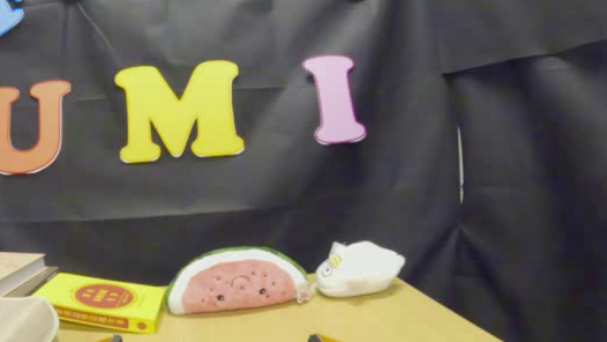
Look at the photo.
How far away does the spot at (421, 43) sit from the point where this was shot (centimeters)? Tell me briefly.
Estimated at 117.7cm.
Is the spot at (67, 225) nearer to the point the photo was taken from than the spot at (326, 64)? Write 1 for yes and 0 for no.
1
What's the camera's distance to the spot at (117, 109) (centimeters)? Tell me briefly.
97.7cm or so.
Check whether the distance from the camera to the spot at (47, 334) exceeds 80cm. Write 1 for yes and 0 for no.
0
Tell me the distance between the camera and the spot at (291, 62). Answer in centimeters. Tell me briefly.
About 111.0cm.
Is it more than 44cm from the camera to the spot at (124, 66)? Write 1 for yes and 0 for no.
1
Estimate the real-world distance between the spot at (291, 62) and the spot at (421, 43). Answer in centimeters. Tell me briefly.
roughly 47.6cm
